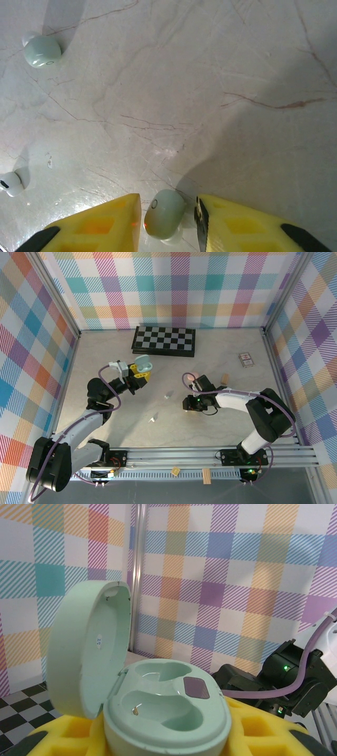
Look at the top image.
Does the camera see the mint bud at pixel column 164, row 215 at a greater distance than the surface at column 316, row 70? yes
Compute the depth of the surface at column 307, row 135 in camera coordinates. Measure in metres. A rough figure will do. 0.07 m
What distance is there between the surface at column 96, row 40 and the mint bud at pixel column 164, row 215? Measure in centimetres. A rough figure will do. 9 cm
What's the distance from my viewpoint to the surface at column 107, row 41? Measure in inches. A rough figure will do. 4 in
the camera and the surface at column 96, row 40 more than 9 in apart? no
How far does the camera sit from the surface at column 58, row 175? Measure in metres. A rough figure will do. 0.15 m
